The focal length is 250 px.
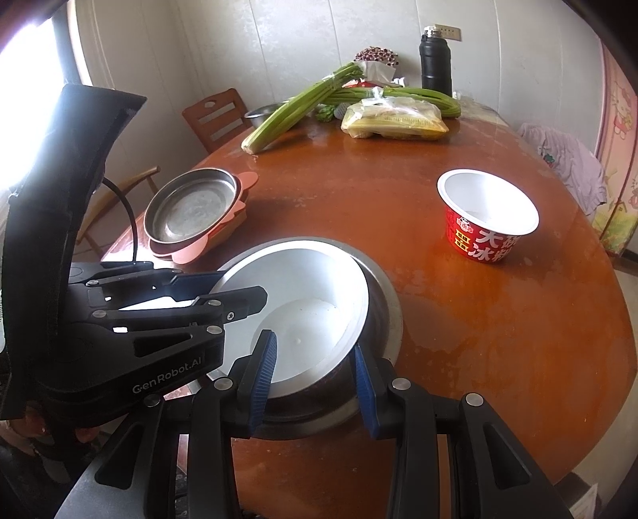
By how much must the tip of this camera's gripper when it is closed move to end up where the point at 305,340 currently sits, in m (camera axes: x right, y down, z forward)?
(-0.007, 0.007, 0.025)

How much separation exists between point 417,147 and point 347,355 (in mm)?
423

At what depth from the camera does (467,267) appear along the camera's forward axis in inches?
7.82

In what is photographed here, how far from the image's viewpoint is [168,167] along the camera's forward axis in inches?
42.30

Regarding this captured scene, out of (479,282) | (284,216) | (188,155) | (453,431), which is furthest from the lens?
(188,155)

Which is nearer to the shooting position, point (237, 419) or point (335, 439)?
point (237, 419)

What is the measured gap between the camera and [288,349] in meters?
0.155

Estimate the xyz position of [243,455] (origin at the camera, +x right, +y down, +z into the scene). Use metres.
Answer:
(-0.049, 0.125, 0.130)

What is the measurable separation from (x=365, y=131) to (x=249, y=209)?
0.284 metres

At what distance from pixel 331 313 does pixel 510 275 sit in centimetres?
18.0

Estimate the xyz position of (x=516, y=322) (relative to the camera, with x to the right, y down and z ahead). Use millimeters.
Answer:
(169, 42, 152)

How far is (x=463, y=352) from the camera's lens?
0.151 m

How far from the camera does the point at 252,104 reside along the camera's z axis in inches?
44.90

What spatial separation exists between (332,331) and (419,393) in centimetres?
8.6

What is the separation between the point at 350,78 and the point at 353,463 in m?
0.741

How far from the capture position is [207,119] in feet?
3.365

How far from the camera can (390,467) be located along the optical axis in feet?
0.367

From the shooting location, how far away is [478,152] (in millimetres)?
357

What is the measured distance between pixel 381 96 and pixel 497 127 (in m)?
0.392

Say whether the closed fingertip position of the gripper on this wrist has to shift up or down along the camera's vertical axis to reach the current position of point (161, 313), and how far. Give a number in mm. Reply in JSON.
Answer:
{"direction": "up", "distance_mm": 19}

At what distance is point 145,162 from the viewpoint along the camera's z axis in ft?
3.024

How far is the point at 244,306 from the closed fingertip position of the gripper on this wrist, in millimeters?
47

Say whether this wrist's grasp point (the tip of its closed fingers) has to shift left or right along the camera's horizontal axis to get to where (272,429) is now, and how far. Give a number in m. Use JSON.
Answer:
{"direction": "left", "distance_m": 0.022}

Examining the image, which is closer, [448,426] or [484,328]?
[448,426]

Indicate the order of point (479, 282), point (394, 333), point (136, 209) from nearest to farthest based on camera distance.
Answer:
point (394, 333)
point (479, 282)
point (136, 209)

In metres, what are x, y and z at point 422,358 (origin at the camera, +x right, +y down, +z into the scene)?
(0.077, 0.061, 0.157)
